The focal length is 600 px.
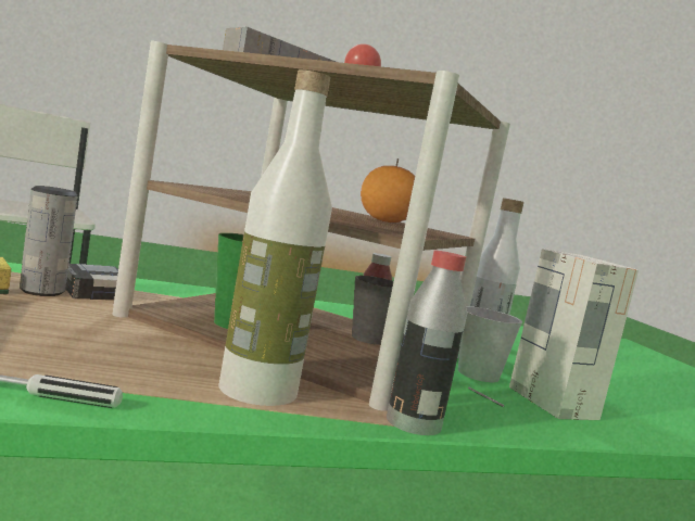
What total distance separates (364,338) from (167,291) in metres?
0.322

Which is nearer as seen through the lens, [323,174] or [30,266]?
[323,174]

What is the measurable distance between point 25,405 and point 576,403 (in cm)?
54.5

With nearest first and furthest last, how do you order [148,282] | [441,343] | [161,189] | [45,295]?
[441,343]
[161,189]
[45,295]
[148,282]

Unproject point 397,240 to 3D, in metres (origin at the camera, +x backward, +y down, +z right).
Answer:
(-0.582, -0.019, 0.049)

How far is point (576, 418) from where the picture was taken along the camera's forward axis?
67.3 cm

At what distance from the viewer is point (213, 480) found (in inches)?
60.46

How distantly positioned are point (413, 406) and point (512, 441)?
0.111m

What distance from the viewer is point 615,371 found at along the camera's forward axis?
0.940 meters

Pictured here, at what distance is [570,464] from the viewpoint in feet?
1.927

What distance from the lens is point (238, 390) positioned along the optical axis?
544 millimetres

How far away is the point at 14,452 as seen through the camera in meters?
0.438

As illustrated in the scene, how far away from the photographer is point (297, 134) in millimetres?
533

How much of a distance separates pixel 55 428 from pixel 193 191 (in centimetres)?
31.6

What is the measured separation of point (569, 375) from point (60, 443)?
1.651 feet

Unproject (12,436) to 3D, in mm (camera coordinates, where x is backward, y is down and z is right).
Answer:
(-435, 128, -243)

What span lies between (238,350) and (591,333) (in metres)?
0.383

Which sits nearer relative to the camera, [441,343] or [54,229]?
[441,343]

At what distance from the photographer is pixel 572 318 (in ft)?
2.174

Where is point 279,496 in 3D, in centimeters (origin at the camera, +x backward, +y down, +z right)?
(-151.9, 59.9, -17.2)

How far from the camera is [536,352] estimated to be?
709 mm

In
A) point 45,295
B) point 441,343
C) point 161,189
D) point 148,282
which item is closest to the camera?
point 441,343
